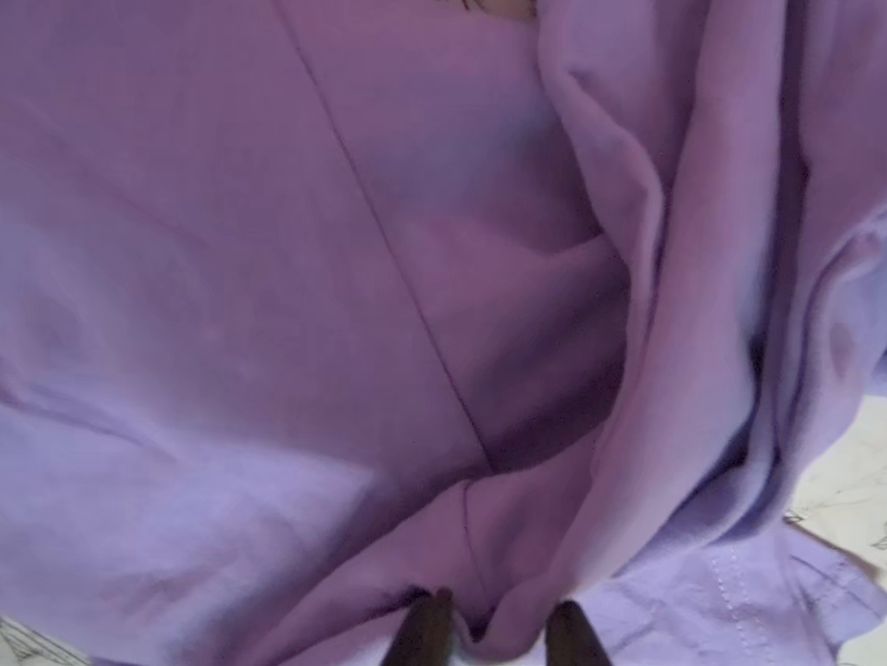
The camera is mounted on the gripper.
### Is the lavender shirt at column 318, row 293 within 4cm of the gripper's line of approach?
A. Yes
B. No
B

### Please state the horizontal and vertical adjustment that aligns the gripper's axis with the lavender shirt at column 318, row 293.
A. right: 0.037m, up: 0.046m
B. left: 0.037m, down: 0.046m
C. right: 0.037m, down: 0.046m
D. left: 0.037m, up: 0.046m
D

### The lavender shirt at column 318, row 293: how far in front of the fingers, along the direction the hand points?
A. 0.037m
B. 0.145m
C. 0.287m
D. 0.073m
A

